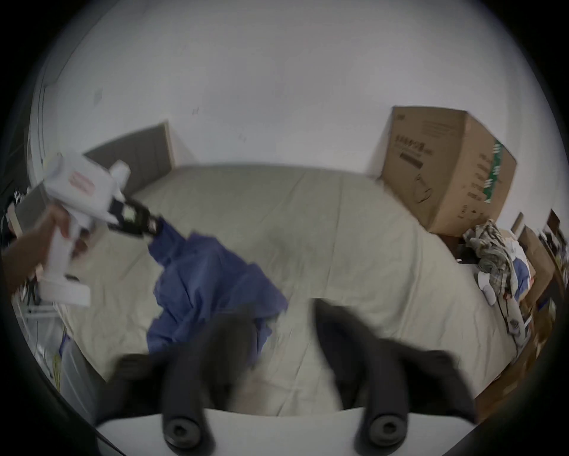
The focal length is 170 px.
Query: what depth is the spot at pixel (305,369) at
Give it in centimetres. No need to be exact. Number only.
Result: 20
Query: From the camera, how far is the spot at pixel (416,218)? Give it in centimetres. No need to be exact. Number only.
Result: 59
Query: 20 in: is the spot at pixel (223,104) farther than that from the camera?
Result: yes
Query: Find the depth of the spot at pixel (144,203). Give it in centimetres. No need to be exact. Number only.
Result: 64
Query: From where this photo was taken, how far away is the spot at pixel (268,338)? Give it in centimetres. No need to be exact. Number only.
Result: 25
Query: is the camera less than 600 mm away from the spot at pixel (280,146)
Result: no
